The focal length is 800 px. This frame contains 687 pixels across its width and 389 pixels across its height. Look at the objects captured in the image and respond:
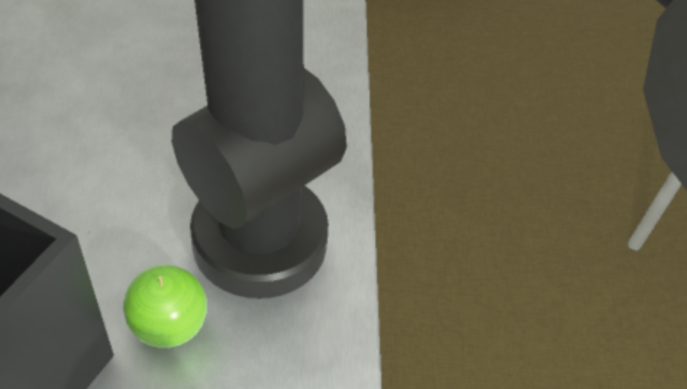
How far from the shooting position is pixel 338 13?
97.0 centimetres

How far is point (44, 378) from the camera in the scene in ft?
1.85

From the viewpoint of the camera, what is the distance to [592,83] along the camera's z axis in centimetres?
217.1

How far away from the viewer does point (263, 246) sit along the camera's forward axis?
68.6cm

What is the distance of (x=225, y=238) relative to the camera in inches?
27.57

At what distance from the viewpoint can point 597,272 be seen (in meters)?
1.78

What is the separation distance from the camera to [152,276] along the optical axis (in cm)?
63.7

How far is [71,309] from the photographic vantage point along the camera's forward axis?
0.56m

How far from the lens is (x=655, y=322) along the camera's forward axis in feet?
5.61
